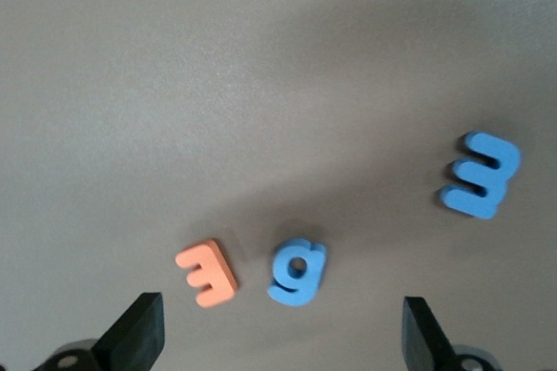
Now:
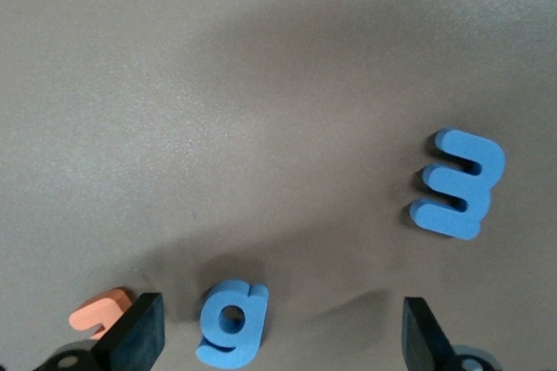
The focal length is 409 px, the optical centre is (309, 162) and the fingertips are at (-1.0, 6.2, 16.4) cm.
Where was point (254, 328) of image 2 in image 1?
[314, 276]
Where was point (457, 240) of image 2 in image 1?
[477, 219]
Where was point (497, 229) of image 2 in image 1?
[510, 213]
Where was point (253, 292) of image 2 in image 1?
[314, 248]
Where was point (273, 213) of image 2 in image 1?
[333, 187]
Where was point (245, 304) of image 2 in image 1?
[308, 257]
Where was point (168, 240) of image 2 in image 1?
[248, 201]
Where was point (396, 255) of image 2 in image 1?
[429, 228]
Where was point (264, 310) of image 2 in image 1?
[322, 262]
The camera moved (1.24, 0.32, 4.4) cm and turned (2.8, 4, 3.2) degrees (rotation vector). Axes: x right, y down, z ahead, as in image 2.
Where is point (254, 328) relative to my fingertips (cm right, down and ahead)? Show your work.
Same point in image 1: (314, 276)
Lens distortion: small
Corrected for the turn = (314, 276) rotated by (-2.8, -4, -3.2) degrees = (292, 298)
Parallax in x = 292 − 254 = 38 px
Pixels from centre = 292 − 309 = -17 px
Depth = (focal length × move right − pixels from centre × move ahead) / parallax = (409 × 1.24 − (-17) × 4.4) / 38 = (507.16 − (-74.8)) / 38 = 581.96 / 38 = 15.3 cm
Right of the camera = (x − centre x) × depth / focal length = (254 − 309) × 15.3 / 409 = -2.1 cm
Down from the camera = (y − centre y) × depth / focal length = (328 − 162) × 15.3 / 409 = 6.2 cm
Offset = (right, down, depth) − fingertips = (-2.1, 6.2, 15.3) − (-1.0, 6.2, 16.4) = (-1.1, 0.0, -1.1) cm
Is that point where the fingertips would close? yes
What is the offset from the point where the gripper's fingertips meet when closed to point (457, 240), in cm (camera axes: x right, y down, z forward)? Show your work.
Same point in image 1: (477, 219)
Lens distortion: small
Corrected for the turn = (477, 219) rotated by (-2.8, -4, -3.2) degrees = (449, 229)
Parallax in y = 229 − 240 = -11 px
Pixels from centre = 229 − 162 = 67 px
Depth = (focal length × move down − pixels from centre × move ahead) / parallax = (409 × 0.32 − 67 × 4.4) / (-11) = (130.88 − 294.8) / (-11) = -163.92 / (-11) = 14.9 cm
Right of the camera = (x − centre x) × depth / focal length = (457 − 309) × 14.9 / 409 = 5.4 cm
Down from the camera = (y − centre y) × depth / focal length = (240 − 162) × 14.9 / 409 = 2.8 cm
Offset = (right, down, depth) − fingertips = (5.4, 2.8, 14.9) − (-1.0, 6.2, 16.4) = (6.4, -3.4, -1.5) cm
Is that point where the fingertips would close? no
